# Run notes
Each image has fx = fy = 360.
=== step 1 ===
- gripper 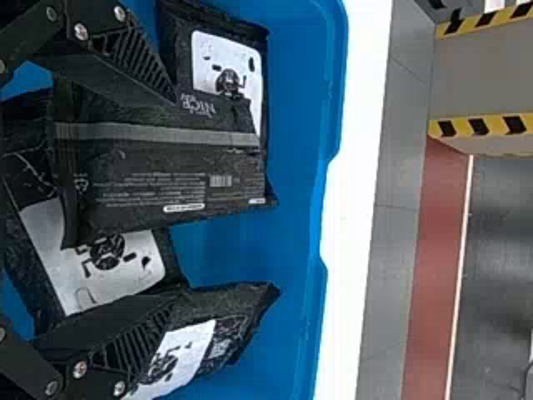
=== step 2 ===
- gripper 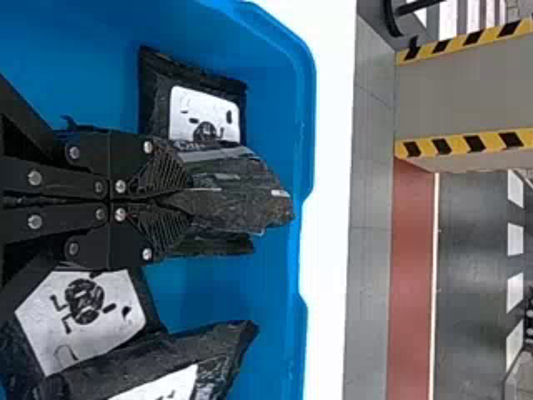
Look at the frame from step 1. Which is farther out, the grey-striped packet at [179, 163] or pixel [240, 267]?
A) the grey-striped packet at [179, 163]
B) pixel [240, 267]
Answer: B)
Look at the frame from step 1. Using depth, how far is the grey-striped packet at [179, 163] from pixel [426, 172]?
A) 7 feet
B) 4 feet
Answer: A)
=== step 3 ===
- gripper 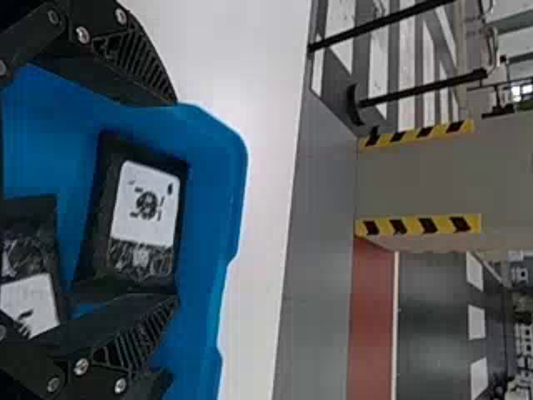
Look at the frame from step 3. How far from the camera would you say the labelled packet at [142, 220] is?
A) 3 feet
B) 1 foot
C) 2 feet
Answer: B)
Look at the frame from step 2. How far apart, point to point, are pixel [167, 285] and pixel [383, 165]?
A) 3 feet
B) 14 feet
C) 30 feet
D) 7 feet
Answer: D)
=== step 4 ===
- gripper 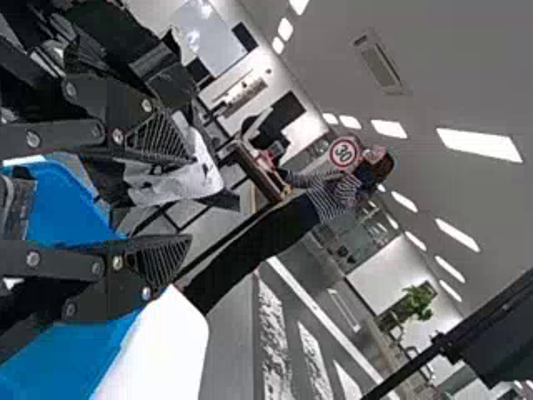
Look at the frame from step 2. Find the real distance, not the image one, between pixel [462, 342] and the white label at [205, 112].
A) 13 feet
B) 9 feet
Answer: A)
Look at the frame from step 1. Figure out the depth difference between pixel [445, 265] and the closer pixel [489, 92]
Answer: 2 feet
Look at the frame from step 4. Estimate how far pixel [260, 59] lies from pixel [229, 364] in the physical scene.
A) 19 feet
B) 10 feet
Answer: A)
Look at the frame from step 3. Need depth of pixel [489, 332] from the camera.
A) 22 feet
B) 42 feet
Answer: A)
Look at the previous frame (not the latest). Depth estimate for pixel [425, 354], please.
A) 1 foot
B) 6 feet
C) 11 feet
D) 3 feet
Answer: C)
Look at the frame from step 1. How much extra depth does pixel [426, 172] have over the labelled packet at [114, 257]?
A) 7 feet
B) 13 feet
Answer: A)
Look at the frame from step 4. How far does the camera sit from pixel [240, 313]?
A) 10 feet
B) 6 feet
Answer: A)
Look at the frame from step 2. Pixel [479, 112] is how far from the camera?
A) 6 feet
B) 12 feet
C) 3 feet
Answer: A)
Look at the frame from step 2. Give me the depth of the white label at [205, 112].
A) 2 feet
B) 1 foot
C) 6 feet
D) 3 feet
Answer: B)
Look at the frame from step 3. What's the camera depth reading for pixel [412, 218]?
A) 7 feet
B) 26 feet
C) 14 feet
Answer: A)
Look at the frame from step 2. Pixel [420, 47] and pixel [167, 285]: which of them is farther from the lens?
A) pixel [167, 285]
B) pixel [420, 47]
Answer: B)
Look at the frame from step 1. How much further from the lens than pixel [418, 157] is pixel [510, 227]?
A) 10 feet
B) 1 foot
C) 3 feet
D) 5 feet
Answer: D)
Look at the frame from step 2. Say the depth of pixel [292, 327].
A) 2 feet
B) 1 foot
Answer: B)
